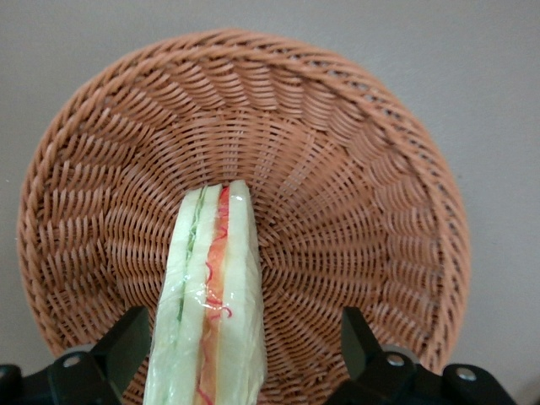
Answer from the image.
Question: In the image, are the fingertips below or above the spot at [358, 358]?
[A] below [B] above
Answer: B

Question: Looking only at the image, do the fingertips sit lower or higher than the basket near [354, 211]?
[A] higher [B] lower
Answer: B

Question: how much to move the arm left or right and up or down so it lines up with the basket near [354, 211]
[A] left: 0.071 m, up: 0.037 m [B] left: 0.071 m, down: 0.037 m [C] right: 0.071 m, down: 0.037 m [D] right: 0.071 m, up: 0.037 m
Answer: D

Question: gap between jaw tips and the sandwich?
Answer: 0.025 m

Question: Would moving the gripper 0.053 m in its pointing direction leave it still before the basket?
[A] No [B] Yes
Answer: B

